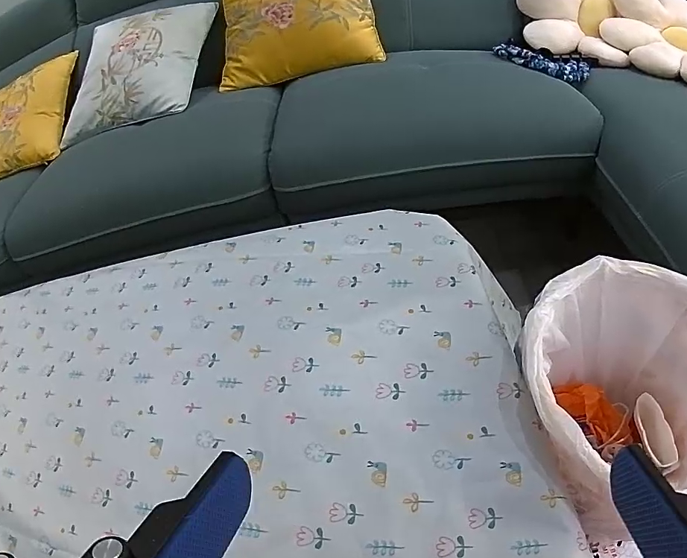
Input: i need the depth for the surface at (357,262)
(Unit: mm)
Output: 484 millimeters
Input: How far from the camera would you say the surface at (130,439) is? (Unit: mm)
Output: 365 millimeters
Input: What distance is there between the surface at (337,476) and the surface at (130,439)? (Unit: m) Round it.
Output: 0.20 meters
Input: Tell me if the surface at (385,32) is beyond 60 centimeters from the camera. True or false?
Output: true
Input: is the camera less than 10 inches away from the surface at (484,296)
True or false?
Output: false
